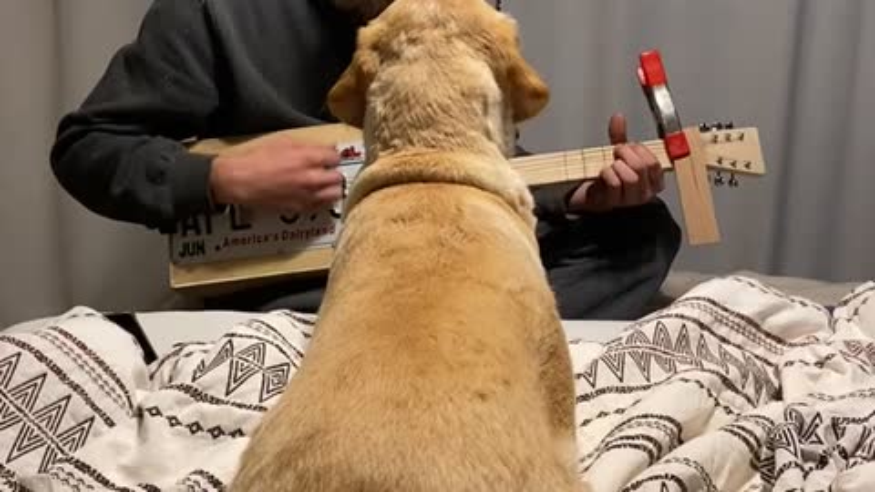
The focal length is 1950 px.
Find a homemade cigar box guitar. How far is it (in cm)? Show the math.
Pixel: (312, 237)
Edge pixels: (170, 248), (755, 139)
Apparent size = √((755 - 170)² + (248 - 139)²) = 595 px
True size ≈ 84.2 cm
Depth = focal length · true size / apparent size = 1950 · 84.2 / 595 = 275.9 cm
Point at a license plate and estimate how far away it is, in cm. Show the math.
Pixel: (261, 226)
Edge pixels: (170, 257), (363, 161)
Apparent size = √((363 - 170)² + (257 - 161)²) = 216 px
True size ≈ 30.6 cm
Depth = focal length · true size / apparent size = 1950 · 30.6 / 216 = 276.2 cm
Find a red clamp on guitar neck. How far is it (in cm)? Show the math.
Pixel: (662, 104)
Edge pixels: (644, 51), (680, 157)
Apparent size = √((680 - 644)² + (157 - 51)²) = 112 px
True size ≈ 15.6 cm
Depth = focal length · true size / apparent size = 1950 · 15.6 / 112 = 271.6 cm
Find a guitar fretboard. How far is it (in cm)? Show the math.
Pixel: (576, 163)
Edge pixels: (514, 168), (666, 153)
Apparent size = √((666 - 514)² + (168 - 153)²) = 153 px
True size ≈ 21.6 cm
Depth = focal length · true size / apparent size = 1950 · 21.6 / 153 = 275.3 cm
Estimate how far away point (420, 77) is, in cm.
214.0
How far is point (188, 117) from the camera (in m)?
2.81
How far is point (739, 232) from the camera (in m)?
3.44
